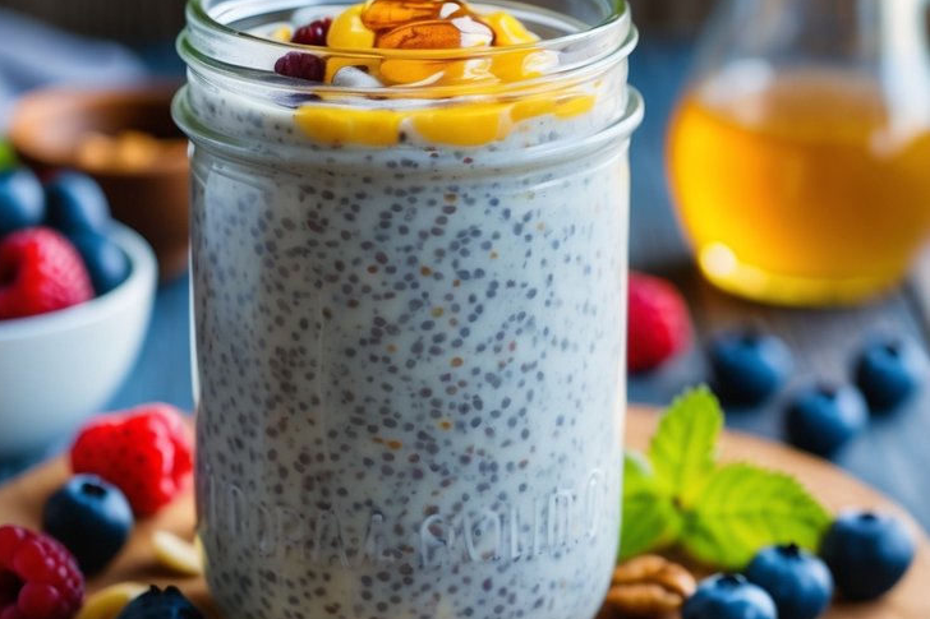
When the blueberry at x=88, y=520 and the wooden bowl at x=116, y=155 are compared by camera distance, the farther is the wooden bowl.
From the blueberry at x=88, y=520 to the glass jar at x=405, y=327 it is 9.0 cm.
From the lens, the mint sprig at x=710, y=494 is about 52.7 cm away.
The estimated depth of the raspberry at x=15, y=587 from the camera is 50.0 cm.
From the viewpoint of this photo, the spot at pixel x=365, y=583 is 47.1 cm away.
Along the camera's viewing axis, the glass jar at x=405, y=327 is 46.0 cm out.
